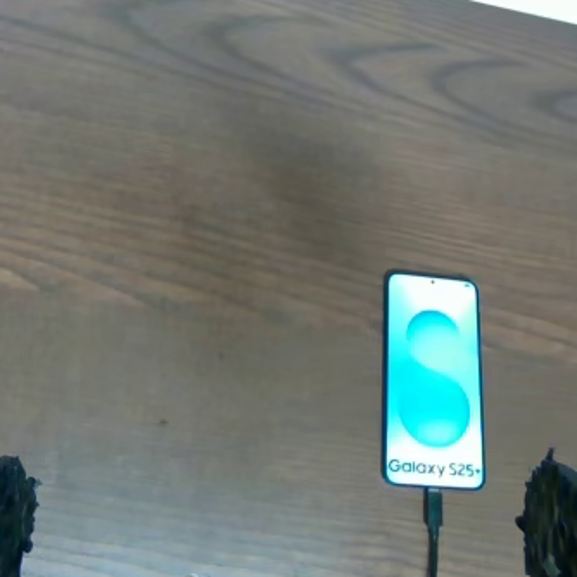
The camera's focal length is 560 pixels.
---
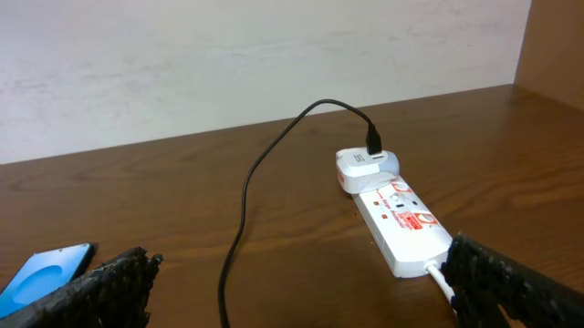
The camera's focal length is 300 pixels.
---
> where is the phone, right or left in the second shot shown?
left
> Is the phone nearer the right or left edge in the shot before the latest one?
right
